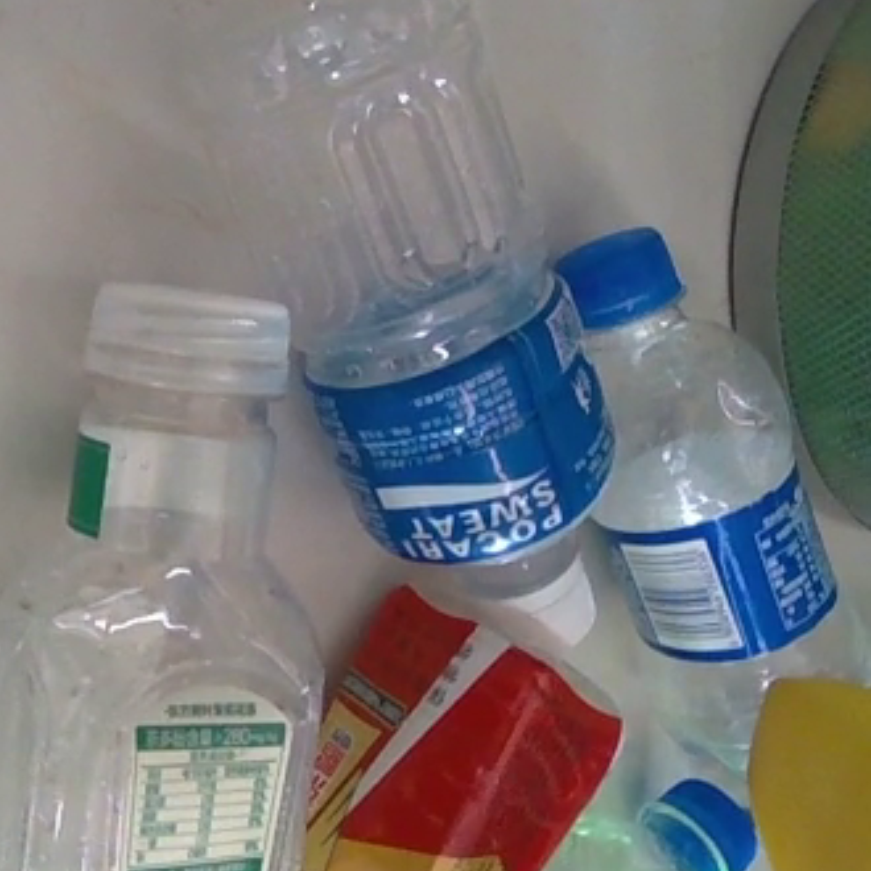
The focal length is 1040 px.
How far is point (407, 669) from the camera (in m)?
0.243
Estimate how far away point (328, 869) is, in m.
0.226
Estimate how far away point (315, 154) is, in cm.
19.6
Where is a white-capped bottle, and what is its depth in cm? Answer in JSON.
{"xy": [151, 674], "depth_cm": 18.8}
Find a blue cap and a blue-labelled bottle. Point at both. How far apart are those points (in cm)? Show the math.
Blue cap: pixel (618, 278), depth: about 26.6 cm
Blue-labelled bottle: pixel (719, 555), depth: about 26.6 cm
Gap across the image: about 7.6 cm
Depth gap = 26.6 - 26.6 = 0.0 cm
Distance = sqrt(gap across the image^2 + depth gap^2) = sqrt(7.6^2 + 0.0^2) = 7.6 cm
